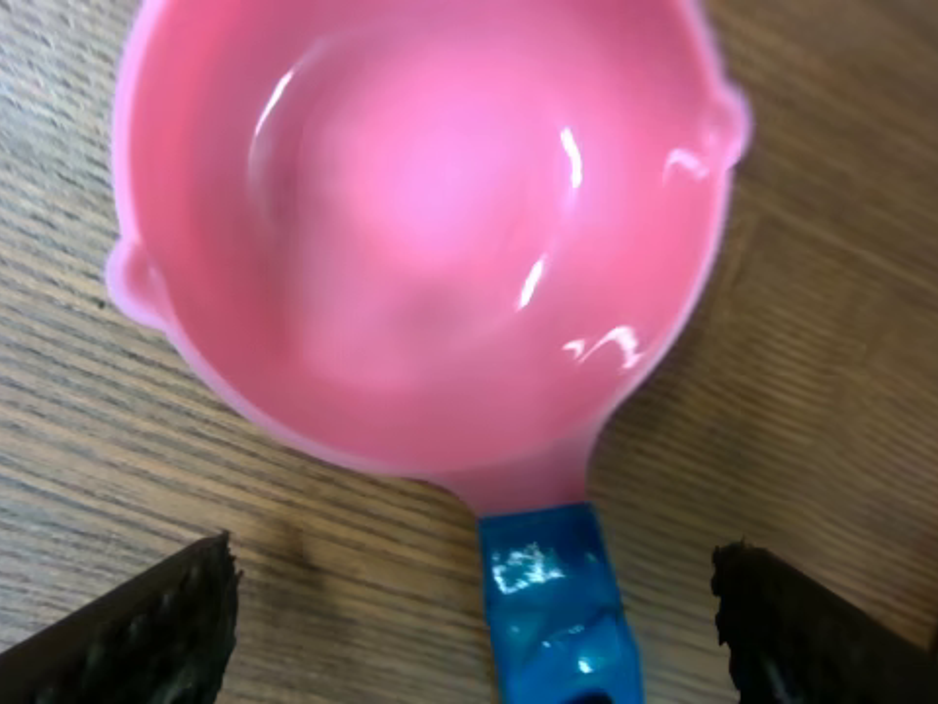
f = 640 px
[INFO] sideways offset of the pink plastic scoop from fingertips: Left: 1 centimeter
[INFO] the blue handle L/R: Right
